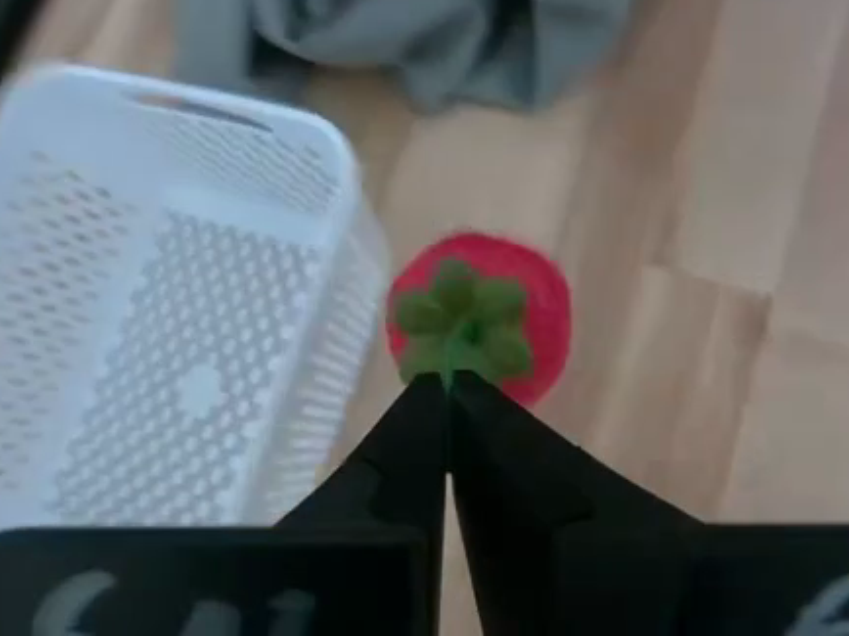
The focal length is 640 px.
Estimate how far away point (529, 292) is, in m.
0.119
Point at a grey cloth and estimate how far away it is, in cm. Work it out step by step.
Location: (484, 10)
Endpoints: (177, 20), (625, 20)
Size in the image = 625 − 177 = 448 px
Real size ≈ 19.0 cm
Distance = focal length × real size / size in the image = 640 × 19.0 / 448 = 27.1 cm
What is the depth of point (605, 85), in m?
0.265
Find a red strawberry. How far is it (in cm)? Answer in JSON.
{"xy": [501, 257], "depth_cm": 12.1}
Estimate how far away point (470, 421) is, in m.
0.086
